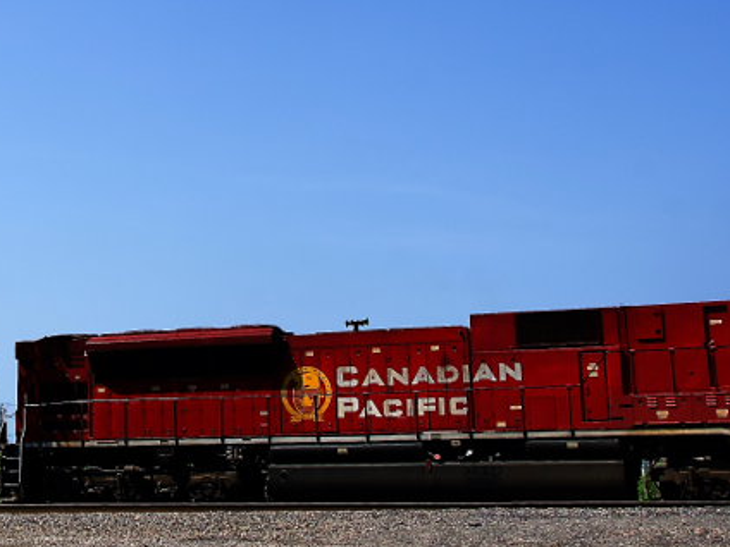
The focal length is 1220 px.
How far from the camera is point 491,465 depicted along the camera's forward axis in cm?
2246

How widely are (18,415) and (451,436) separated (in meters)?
8.59

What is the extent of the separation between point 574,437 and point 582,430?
7.6 inches

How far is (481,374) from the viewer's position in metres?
23.2

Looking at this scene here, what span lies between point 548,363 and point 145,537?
29.3ft

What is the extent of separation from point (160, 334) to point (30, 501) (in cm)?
440

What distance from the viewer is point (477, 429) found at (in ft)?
75.4

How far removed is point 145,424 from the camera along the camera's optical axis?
23.8 m

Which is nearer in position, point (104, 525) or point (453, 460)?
point (104, 525)

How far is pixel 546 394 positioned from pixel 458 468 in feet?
6.82

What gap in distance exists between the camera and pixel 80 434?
24.0 meters

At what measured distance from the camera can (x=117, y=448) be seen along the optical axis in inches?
932

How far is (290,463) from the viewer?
2319 centimetres

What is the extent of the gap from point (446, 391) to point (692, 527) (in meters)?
6.88

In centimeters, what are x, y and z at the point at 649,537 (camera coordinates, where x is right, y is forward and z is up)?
(340, 1602, -324)

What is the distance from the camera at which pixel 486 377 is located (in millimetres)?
23166

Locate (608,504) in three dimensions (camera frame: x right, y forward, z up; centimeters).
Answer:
(366, 2009, -359)

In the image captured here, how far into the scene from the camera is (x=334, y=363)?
23.6 metres

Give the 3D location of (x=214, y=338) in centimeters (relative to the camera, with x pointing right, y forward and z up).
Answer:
(-295, 2367, -125)
